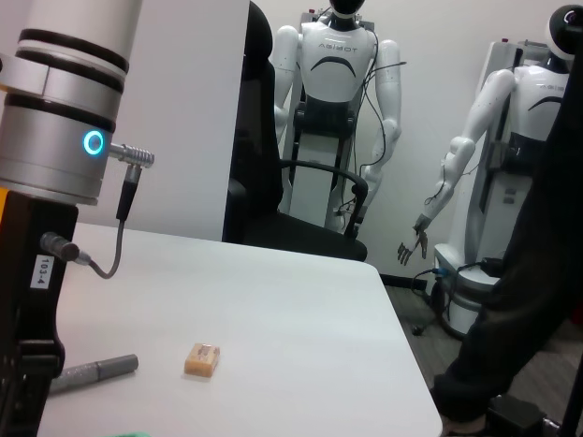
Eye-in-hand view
- Which has more distance from the camera: the black chair or the spot at pixel (372, 210)? If something is missing from the image, reply "N/A".
- The spot at pixel (372, 210).
- How far back from the lens is the spot at pixel (371, 315), in cm? Roughly is fine. Write numbers in words.
- Sixty-three centimetres.
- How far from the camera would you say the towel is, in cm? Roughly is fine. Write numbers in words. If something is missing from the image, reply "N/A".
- N/A
- Could you estimate how far the eraser is from the camera, in cm? Roughly is fine. Write numbers in words. If something is missing from the image, reply "N/A".
- Forty-six centimetres.
